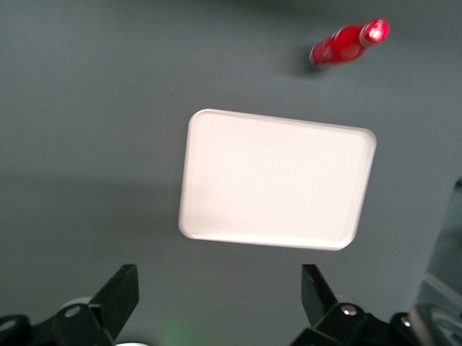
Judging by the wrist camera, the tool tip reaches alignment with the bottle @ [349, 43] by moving up.
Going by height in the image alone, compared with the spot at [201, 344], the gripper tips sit higher.
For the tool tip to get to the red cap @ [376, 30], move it 19 cm to the right, 21 cm up and 22 cm forward.
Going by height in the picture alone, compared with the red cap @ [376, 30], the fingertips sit lower.
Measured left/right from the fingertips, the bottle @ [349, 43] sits 17 cm to the right.
